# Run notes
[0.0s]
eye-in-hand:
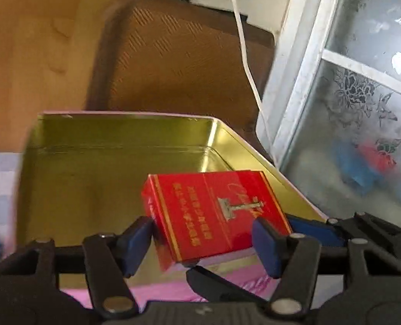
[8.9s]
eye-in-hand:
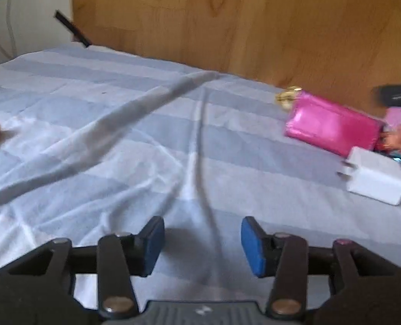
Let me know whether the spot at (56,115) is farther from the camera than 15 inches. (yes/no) No.
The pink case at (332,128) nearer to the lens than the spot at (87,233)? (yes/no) No.
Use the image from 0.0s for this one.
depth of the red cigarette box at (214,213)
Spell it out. Five inches.
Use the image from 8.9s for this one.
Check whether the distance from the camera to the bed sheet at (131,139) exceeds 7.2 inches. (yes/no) Yes.
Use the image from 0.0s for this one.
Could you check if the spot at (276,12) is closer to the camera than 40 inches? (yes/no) Yes.
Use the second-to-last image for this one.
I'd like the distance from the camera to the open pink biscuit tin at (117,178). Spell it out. Fifteen inches.
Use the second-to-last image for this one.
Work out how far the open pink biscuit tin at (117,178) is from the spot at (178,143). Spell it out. Five inches.
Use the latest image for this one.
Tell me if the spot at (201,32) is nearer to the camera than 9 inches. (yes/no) No.
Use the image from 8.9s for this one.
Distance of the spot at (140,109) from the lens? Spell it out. Eleven inches.
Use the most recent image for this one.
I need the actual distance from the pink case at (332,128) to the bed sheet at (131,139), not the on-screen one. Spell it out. Eight inches.
